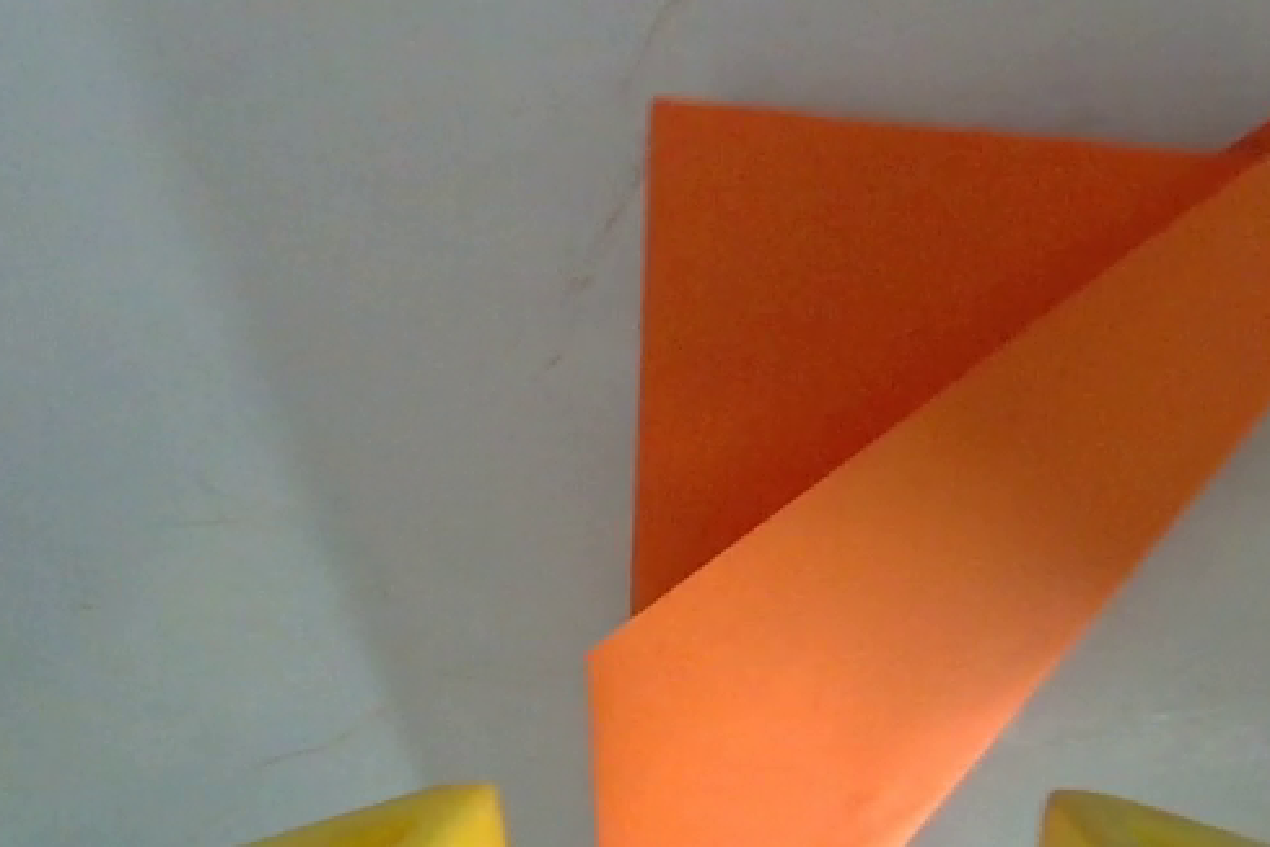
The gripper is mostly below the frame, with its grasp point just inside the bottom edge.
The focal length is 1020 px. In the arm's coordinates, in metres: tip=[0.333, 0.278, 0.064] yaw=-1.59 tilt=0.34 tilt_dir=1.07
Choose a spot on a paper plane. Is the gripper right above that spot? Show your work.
Paper plane: pixel (921, 553)
Where the gripper would land: (851, 678)
Offset right in the image ~ 0.008 m
Offset up in the image ~ 0.017 m
Image right, in the arm's axes = (cos(yaw), sin(yaw)) = (cos(-1.59), sin(-1.59)) = (-0.019, -1.000)
Image up, in the arm's axes = (-sin(yaw), cos(yaw)) = (1.000, -0.019)
Move = offset right * image right + offset up * image up = 0.008 * (-0.019, -1.000) + 0.017 * (1.000, -0.019) = (0.017, -0.008) m
Target = tip + move = (0.333, 0.278) + (0.017, -0.008) = (0.350, 0.270) m
Length of the move = sqrt(0.017**2 + (-0.008)**2) = 0.019 m
Lined up (within 0.02 m)? 0.019 < 0.02, so yes
